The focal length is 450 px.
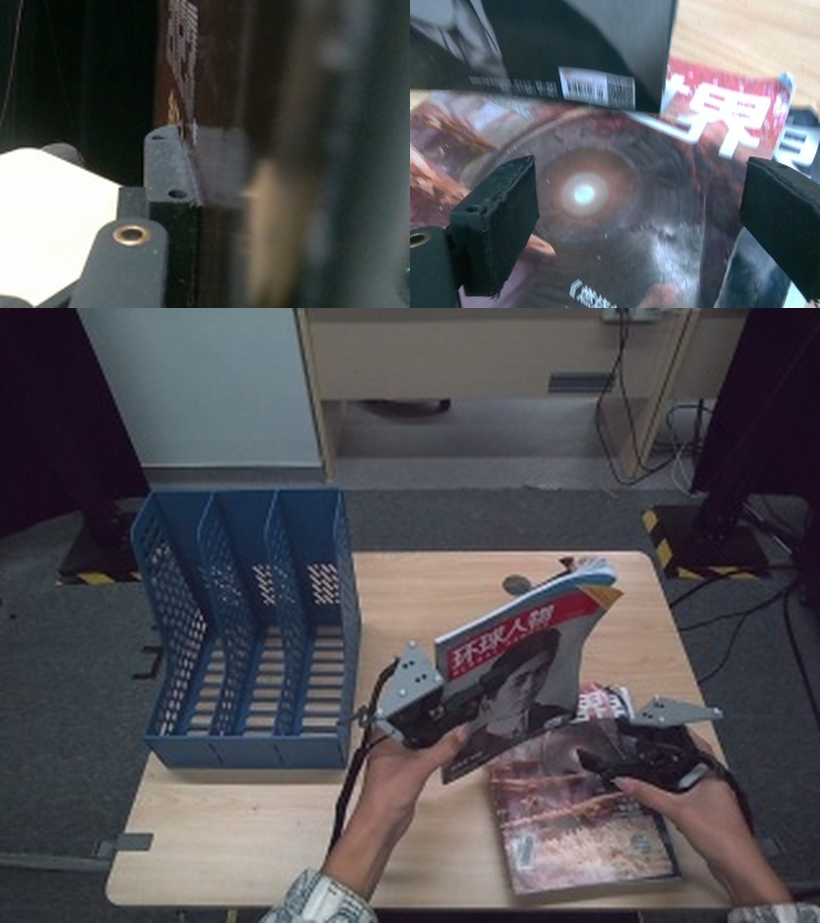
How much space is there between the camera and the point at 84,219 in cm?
46.2

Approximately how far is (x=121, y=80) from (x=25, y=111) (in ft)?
1.109

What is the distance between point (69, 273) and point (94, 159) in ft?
4.252

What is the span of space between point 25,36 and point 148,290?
1431mm

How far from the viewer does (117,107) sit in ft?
4.946

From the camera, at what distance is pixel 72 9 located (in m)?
1.441

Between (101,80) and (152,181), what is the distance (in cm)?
148.4

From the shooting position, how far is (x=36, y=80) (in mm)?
1425

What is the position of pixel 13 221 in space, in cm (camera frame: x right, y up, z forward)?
(-19.2, -6.8, 43.3)

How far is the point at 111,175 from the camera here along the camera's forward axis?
1.612m

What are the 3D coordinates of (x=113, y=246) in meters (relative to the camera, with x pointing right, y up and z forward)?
(-0.015, -0.015, 0.071)

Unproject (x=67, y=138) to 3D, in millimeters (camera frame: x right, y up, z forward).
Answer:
(-526, 59, 1667)

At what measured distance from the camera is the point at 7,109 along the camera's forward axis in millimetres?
1372

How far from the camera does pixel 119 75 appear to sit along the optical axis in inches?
57.57

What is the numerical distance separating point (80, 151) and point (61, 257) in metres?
1.323

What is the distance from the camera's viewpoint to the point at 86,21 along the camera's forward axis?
4.823 feet

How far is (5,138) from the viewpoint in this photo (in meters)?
1.416
